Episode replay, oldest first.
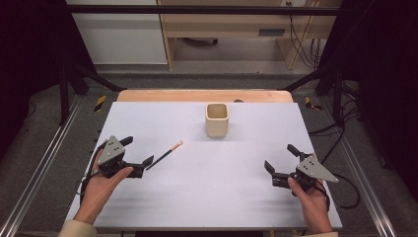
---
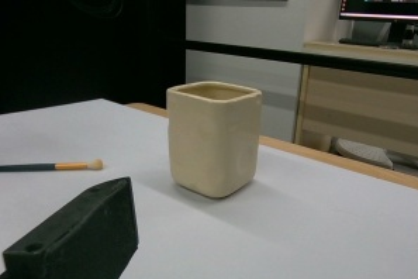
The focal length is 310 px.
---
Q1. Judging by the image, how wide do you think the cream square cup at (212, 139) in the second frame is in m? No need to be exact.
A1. Around 0.10 metres, I'd say.

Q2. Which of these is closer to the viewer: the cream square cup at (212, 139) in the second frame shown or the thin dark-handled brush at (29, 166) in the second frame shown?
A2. The cream square cup is nearer the lens.

